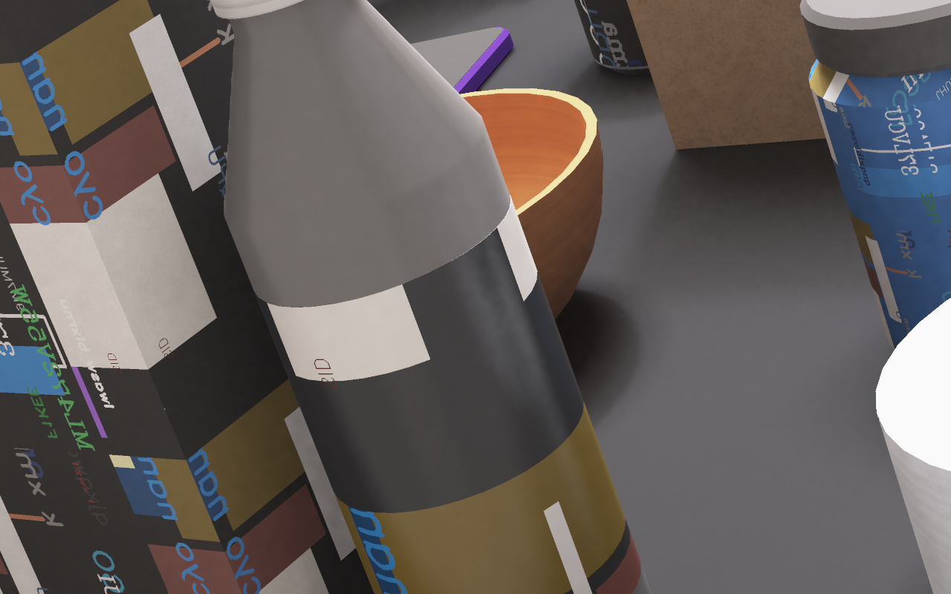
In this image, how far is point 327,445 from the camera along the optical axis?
1.932ft

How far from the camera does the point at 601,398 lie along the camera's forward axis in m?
0.74

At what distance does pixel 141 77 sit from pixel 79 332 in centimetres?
5.6

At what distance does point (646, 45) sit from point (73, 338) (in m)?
0.32

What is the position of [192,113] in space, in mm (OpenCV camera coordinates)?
(-60, -39, 598)

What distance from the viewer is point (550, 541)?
588 millimetres

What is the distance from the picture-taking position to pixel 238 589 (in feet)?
2.00

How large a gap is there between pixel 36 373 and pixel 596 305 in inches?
8.72

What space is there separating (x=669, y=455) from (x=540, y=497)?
11.5cm

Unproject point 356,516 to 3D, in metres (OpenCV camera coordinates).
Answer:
(-0.025, 0.046, 0.595)

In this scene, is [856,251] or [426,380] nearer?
[426,380]

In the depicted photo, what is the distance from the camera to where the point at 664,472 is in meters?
0.69

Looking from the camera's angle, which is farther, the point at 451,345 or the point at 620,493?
the point at 620,493

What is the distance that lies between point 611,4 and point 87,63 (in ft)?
1.30

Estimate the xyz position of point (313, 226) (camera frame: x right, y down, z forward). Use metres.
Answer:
(-0.032, -0.014, 0.558)

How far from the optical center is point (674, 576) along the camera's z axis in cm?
64.0

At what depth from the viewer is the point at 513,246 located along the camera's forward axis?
579 millimetres

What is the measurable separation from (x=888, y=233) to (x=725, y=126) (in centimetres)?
21.1

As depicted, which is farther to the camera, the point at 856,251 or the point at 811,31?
the point at 856,251

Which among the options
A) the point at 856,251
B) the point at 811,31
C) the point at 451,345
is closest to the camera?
the point at 451,345

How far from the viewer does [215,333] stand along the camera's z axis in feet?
1.98

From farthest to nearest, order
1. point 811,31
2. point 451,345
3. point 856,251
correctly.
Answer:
point 856,251 > point 811,31 > point 451,345

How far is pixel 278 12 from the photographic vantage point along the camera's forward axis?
0.56 meters
